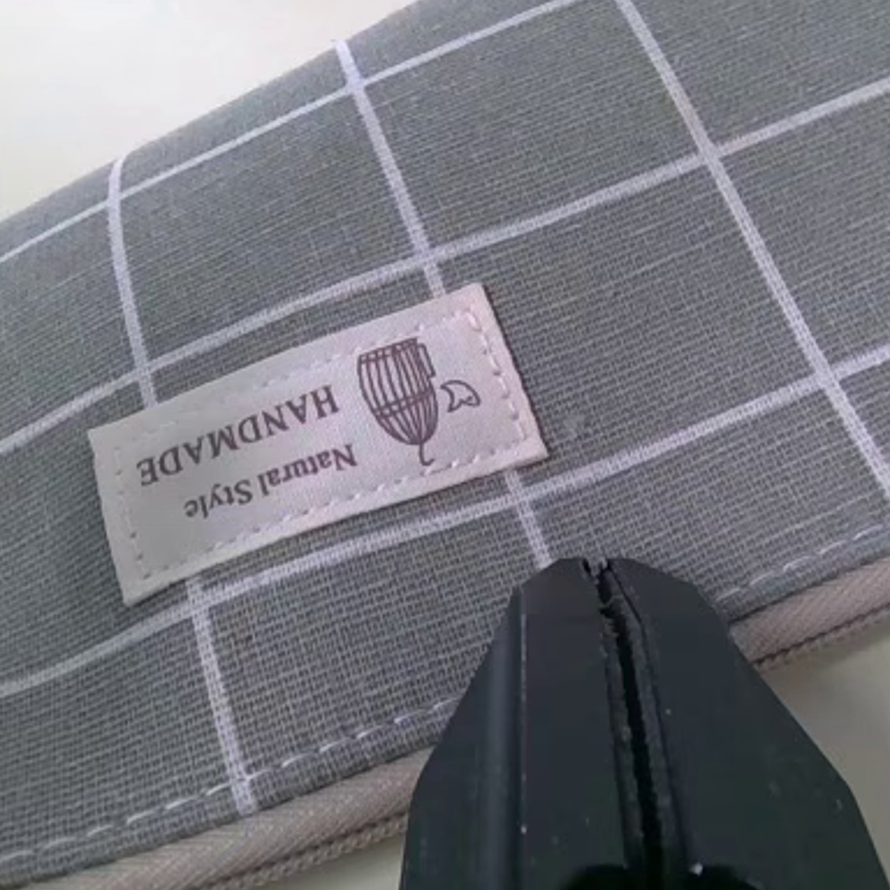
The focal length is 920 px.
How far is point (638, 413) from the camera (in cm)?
10.6
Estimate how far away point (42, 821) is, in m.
0.098
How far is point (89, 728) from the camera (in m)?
0.103
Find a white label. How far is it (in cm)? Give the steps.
Position in the image: (402, 406)
Edge pixels: (104, 513), (513, 370)
Span in the image = √((513 − 104)² + (513 − 370)²) = 433 px
Physical span ≈ 5.4 cm
Distance = focal length × physical span ÷ span in the image = 920 × 5.4 ÷ 433 = 11.5 cm
